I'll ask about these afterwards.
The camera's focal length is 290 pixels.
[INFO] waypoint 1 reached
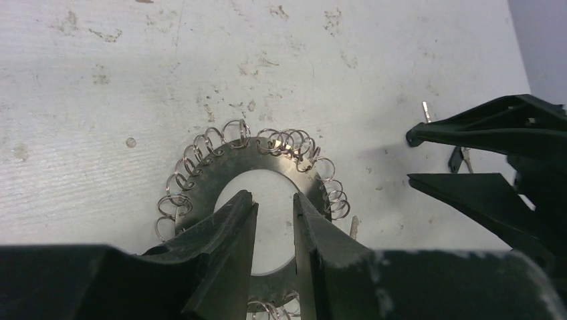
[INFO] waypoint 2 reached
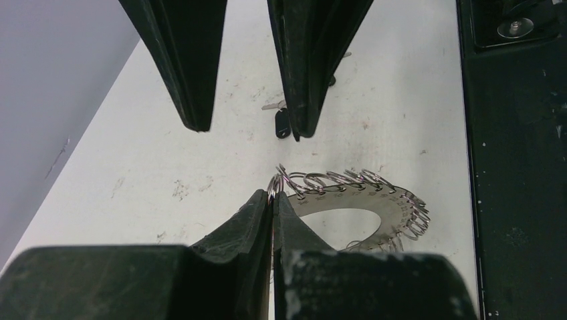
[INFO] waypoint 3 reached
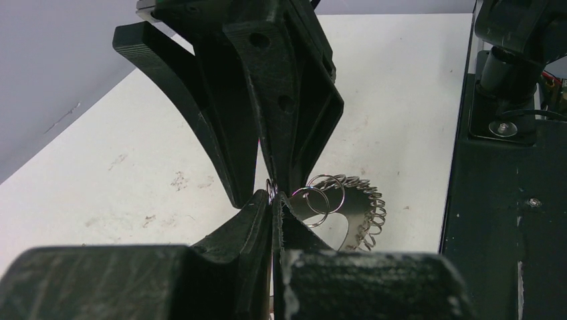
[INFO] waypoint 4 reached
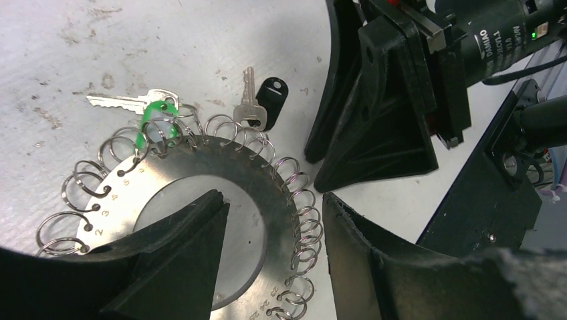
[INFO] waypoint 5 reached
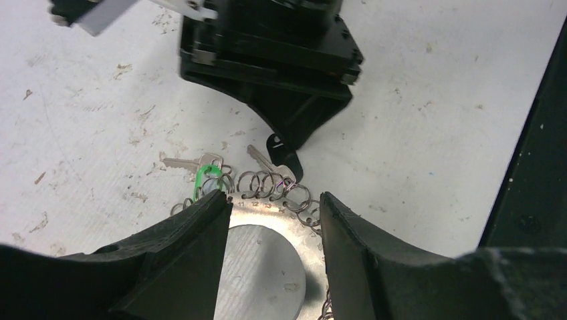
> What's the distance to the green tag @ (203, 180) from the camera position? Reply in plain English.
Depth: 24.4 cm.
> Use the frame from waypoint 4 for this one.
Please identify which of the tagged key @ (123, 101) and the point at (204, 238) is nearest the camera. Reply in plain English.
I'd say the point at (204, 238).
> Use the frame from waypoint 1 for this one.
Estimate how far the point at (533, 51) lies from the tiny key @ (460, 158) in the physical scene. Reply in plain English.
That's roughly 40.9 cm.
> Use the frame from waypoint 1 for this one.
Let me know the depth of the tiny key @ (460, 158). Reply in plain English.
Roughly 40.5 cm from the viewpoint.
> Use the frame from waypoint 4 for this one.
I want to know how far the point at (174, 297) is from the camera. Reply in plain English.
Looks like 8.2 cm.
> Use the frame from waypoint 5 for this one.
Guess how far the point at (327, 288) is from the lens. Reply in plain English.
Approximately 21.3 cm.
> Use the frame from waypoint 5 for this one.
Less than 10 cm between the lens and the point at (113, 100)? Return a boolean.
False
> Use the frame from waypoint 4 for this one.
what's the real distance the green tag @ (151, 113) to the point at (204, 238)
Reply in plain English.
11.2 cm
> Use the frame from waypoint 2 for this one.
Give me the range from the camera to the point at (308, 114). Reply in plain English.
Approximately 11.4 cm.
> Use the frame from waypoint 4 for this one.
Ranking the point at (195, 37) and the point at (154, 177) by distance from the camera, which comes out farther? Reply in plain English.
The point at (195, 37).
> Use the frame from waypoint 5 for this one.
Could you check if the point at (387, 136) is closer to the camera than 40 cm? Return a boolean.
True
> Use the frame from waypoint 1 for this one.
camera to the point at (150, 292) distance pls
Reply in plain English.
Maybe 4.2 cm.
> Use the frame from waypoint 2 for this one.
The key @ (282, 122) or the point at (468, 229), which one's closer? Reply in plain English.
The point at (468, 229) is the nearer one.
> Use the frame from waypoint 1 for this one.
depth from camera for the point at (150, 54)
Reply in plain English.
About 21.2 cm.
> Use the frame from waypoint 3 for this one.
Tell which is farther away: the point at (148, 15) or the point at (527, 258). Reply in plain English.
The point at (527, 258) is further away.
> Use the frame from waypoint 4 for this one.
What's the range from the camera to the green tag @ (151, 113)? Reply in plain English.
That's 18.6 cm.
